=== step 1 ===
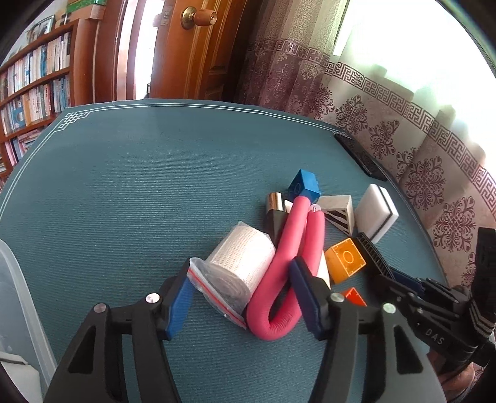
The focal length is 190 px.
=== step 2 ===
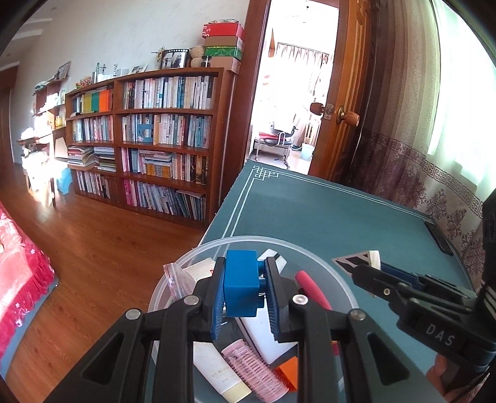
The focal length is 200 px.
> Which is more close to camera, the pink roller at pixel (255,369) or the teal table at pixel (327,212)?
pink roller
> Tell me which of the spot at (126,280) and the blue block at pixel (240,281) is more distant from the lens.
spot at (126,280)
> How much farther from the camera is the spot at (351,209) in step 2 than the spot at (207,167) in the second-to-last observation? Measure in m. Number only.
0.234
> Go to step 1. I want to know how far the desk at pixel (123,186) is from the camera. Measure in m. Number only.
0.162
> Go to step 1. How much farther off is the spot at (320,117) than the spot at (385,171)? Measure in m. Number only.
0.083
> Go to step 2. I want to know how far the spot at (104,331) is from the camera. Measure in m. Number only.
0.573
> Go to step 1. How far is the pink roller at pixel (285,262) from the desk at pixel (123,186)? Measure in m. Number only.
0.164
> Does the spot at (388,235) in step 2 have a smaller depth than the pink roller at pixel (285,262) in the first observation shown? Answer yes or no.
no
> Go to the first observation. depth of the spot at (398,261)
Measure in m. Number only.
0.190
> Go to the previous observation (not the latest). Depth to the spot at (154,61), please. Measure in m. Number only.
0.309
